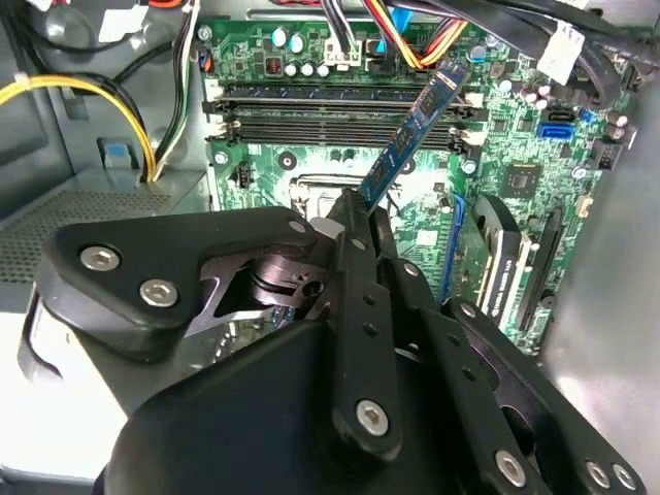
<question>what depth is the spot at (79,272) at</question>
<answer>Approximately 2.7 inches.</answer>
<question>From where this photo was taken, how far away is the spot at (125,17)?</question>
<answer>Approximately 6.3 inches.</answer>
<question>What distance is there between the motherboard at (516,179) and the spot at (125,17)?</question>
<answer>Approximately 8.9 inches.</answer>
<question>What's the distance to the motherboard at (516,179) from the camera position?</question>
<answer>Approximately 10.0 inches.</answer>
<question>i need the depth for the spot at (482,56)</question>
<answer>Approximately 8.4 inches.</answer>
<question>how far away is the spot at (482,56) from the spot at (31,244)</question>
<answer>Approximately 9.8 inches.</answer>
